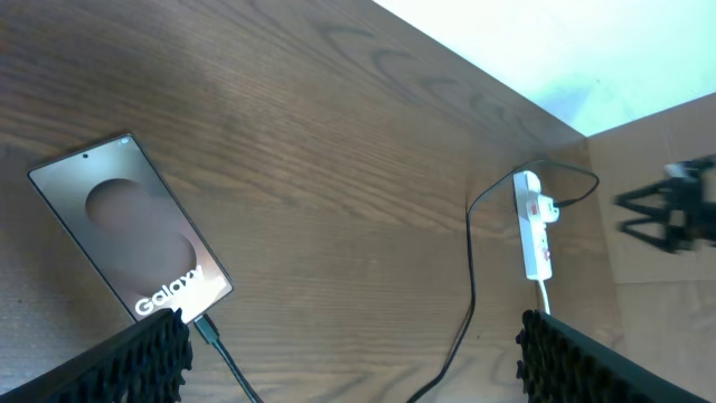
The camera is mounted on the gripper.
### Which object lies further away from the lens, the phone at (x=105, y=191) or the white adapter at (x=538, y=212)?
the white adapter

### The length of the phone at (x=105, y=191) is what? In centimeters, please. Write numbers in words.
sixteen centimetres

### In three-dimensional space, how far apart are the phone at (x=105, y=191) and the white adapter at (x=538, y=212)? In centimeters, please. Write numbers in words.
sixty-four centimetres

